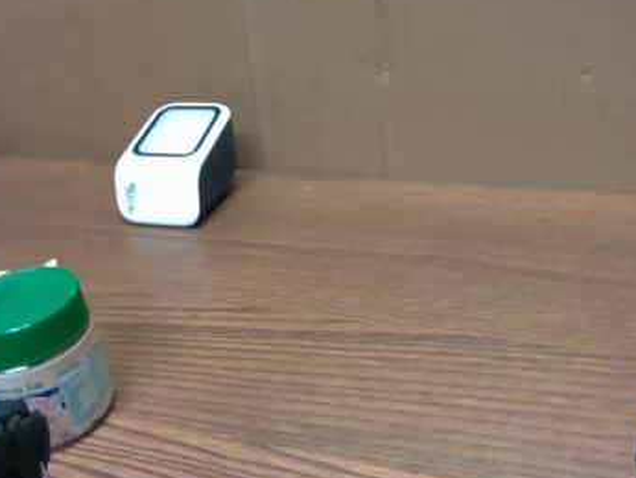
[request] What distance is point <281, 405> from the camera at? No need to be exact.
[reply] 36 centimeters.
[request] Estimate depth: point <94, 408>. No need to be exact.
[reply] 35 centimeters.
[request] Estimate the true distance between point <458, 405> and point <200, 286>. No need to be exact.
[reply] 23 centimeters.
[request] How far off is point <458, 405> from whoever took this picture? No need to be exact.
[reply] 35 centimeters.
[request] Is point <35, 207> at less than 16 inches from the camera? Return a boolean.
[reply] False
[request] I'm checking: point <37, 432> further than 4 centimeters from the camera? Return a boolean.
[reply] True
